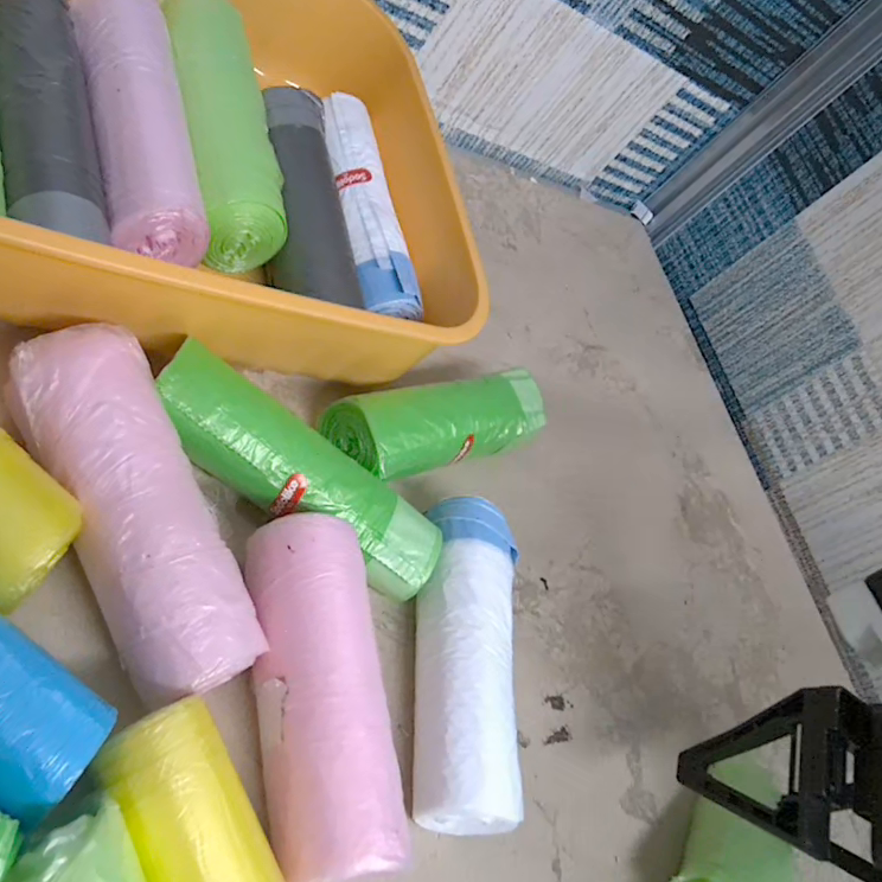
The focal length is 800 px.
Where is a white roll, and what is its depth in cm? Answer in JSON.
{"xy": [464, 646], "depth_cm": 35.4}
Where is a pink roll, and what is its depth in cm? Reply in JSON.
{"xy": [321, 710], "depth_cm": 29.4}
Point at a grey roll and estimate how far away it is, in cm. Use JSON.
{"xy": [52, 177], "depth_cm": 31.5}
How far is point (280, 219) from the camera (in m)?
0.391
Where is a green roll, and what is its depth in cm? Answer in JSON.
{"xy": [250, 443], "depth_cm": 33.4}
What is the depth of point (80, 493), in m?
0.285
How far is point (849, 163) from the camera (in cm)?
66.7
